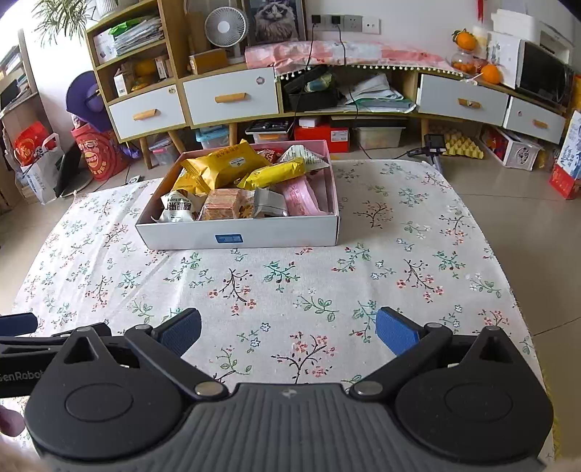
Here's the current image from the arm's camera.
Question: Which sits further from the lens, point (391, 180) or point (68, 194)?
Answer: Point (68, 194).

Question: From the camera, how far is point (404, 365)? I need it in cm.
Answer: ~6.4 centimetres.

Question: Estimate how far from the lens point (97, 182) is. I need it in cm.
Answer: ~121.1 centimetres.

Question: Tell me the distance from the viewpoint to point (446, 114). I need it in cm.
Answer: ~87.8 centimetres.

Question: In the actual world, point (404, 365) is how far from point (328, 407)? I need it in cm.
Answer: ~2.7 centimetres.

Question: Estimate the camera's range to point (356, 459). I need it in cm.
Answer: ~3.5 centimetres.

